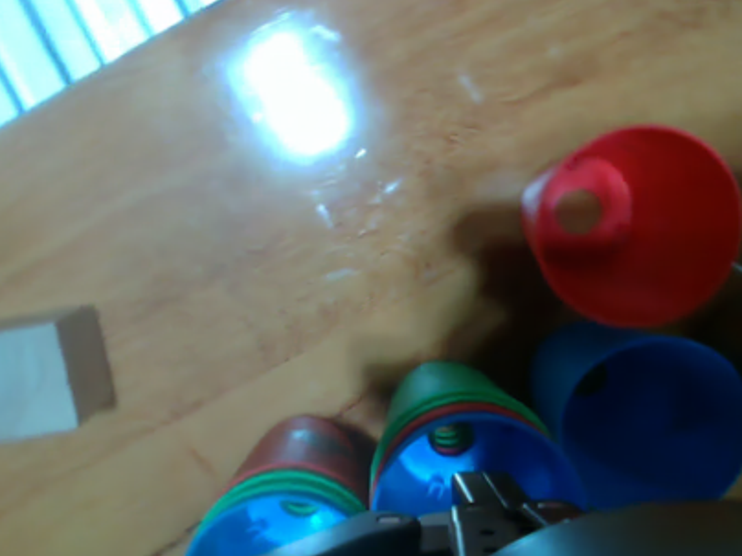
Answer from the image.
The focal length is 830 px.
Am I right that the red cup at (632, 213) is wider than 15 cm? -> No.
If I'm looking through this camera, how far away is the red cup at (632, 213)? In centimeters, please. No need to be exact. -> 40 cm.
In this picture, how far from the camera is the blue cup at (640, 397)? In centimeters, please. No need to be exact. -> 39 cm.
